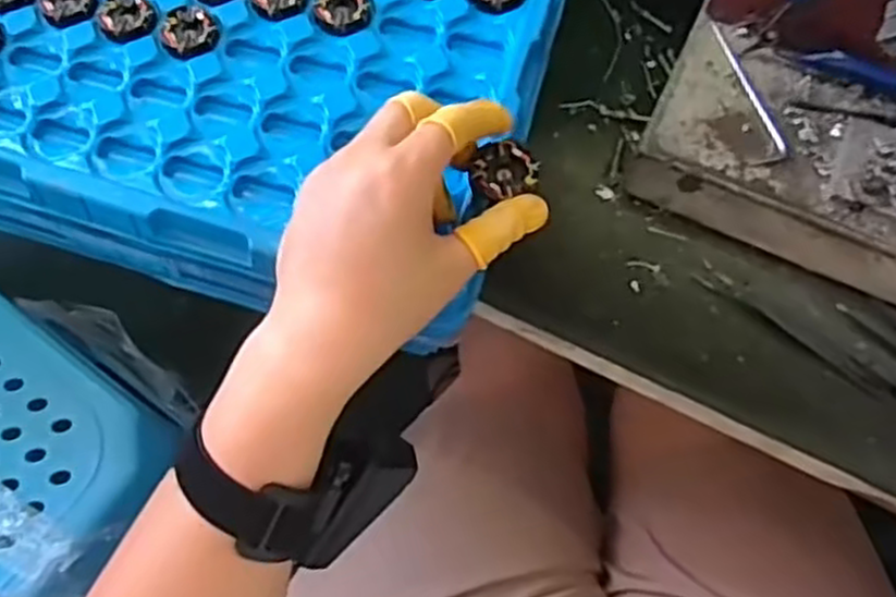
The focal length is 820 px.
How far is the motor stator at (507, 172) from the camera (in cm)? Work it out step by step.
Edges: (466, 169), (539, 169)
Physical span ≈ 3.3 cm
Span in the image = 539 - 466 = 73 px
Distance from the camera = focal length · physical span / span in the image = 820 · 3.3 / 73 = 37.1 cm
